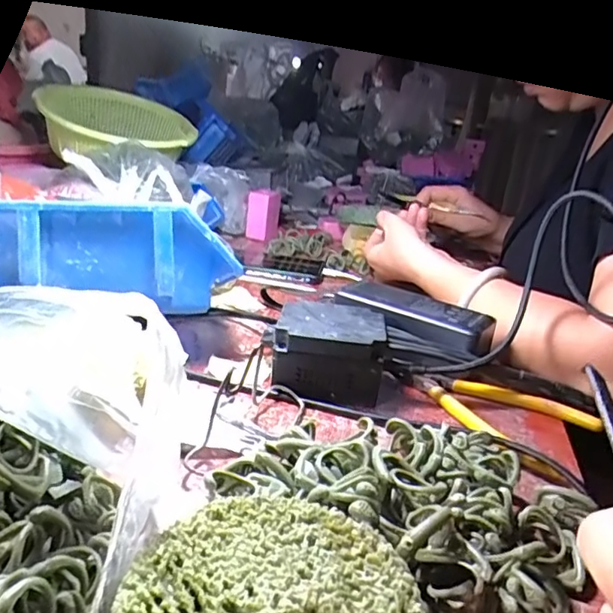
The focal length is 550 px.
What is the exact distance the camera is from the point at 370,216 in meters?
0.771

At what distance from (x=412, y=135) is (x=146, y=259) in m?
0.968

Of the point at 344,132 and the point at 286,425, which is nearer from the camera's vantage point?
the point at 286,425

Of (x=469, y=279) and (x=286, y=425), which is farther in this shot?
(x=469, y=279)

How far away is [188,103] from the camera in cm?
98.5

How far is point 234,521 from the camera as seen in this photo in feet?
0.704

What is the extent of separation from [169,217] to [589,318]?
1.080ft

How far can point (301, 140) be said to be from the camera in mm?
1209

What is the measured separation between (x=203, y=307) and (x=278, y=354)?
2.87 inches

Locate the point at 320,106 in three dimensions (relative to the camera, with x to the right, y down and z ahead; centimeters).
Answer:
(3.2, -46.1, 127.7)

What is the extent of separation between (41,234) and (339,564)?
30.1 centimetres

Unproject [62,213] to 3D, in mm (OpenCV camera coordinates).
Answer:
(-169, -64, 384)

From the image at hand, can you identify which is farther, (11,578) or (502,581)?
(502,581)

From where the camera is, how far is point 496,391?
420 millimetres

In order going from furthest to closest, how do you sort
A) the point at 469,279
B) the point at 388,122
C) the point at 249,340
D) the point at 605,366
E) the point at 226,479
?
1. the point at 388,122
2. the point at 469,279
3. the point at 249,340
4. the point at 605,366
5. the point at 226,479

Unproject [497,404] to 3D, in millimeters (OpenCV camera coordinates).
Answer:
(144, 74, 418)

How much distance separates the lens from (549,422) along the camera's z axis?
404 mm

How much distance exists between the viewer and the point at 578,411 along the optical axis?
1.311ft

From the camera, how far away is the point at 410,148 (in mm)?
1213

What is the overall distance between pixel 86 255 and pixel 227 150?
0.682 m

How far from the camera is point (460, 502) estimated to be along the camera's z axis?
10.34 inches

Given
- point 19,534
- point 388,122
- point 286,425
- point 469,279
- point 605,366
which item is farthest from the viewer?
point 388,122

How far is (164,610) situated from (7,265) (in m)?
0.285
